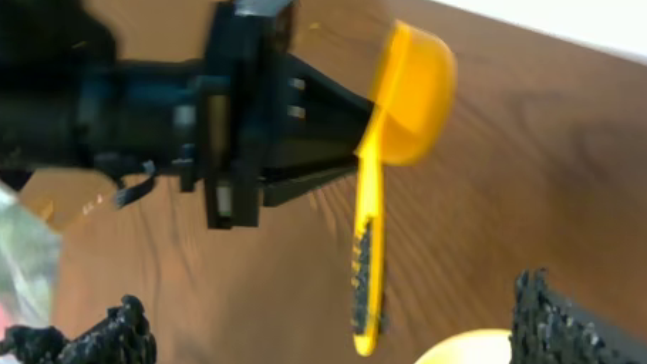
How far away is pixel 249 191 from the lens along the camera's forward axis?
215 millimetres

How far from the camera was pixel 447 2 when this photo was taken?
716 millimetres

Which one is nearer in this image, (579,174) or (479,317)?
(479,317)

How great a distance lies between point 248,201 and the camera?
22.1cm

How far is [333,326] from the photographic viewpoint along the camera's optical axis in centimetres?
44.3

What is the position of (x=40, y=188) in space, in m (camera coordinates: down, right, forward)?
(0.013, -0.552, 0.888)

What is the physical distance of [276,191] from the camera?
0.221 meters

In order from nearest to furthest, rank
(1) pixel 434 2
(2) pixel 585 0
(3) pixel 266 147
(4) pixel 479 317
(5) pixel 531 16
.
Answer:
(3) pixel 266 147 < (4) pixel 479 317 < (2) pixel 585 0 < (5) pixel 531 16 < (1) pixel 434 2

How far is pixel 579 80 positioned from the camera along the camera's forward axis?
47.9 centimetres

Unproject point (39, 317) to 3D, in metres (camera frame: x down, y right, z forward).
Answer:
(0.306, -0.640, 1.029)

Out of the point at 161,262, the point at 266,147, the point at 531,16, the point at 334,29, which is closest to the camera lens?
the point at 266,147

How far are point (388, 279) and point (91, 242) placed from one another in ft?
1.989

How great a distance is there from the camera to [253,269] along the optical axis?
21.76 inches

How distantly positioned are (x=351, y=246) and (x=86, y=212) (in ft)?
2.154

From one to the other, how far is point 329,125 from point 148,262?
555 mm

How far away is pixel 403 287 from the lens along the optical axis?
1.411 ft

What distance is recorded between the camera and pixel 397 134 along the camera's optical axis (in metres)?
0.189

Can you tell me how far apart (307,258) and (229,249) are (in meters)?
0.132

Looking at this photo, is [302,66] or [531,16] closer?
[302,66]

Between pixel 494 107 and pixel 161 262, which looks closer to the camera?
pixel 494 107

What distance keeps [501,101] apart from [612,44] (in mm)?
121

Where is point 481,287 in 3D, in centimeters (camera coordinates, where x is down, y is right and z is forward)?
(8.9, 13.2, 39.1)

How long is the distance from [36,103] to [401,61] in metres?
0.154
